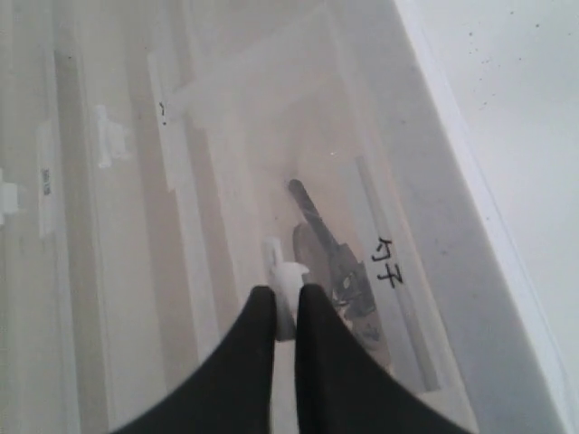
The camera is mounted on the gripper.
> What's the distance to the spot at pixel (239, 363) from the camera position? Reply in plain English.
It's roughly 3.1 inches from the lens.
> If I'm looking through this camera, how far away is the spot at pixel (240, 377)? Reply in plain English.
Roughly 2.9 inches.
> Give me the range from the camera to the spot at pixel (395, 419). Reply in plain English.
About 2.4 inches.
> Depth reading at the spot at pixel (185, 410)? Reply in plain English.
Approximately 2.5 inches.
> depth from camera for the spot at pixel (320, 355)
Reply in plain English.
I'd estimate 3.2 inches.
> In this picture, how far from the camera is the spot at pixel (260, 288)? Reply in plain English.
Approximately 4.5 inches.
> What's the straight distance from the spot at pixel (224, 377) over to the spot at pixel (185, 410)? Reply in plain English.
approx 0.4 inches
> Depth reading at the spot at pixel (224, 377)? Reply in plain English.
It's roughly 2.9 inches from the lens.
